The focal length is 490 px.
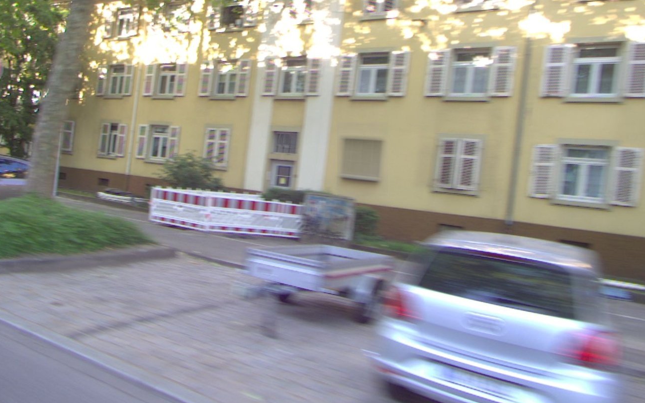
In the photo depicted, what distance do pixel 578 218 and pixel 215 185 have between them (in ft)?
39.2

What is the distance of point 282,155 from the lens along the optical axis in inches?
764

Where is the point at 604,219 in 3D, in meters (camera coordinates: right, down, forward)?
(7.95, 0.50, 14.91)

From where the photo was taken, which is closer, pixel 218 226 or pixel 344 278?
pixel 344 278

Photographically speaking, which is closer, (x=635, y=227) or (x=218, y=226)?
(x=218, y=226)

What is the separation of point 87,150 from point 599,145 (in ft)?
73.7

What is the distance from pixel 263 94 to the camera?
1987 centimetres

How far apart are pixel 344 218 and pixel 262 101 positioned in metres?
8.21

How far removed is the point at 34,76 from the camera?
75.7ft

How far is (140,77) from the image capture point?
23.2 meters

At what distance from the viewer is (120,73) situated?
2410 centimetres

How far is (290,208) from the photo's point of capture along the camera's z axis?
46.8 ft

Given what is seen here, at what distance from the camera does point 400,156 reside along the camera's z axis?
17536 mm

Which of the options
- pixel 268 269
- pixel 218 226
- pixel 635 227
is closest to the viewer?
pixel 268 269

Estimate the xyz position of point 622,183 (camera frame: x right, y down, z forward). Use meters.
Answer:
(8.32, -0.49, 14.73)

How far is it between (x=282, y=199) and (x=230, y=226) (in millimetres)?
1977

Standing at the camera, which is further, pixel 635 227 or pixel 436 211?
pixel 436 211

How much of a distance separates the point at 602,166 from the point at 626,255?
2.55 metres

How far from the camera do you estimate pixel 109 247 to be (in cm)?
843

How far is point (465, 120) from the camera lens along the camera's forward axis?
16.7 meters

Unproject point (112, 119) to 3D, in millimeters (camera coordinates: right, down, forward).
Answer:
(-10705, -4056, 23977)

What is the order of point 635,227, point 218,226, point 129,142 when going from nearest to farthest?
point 218,226 → point 635,227 → point 129,142

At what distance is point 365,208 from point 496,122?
16.0ft
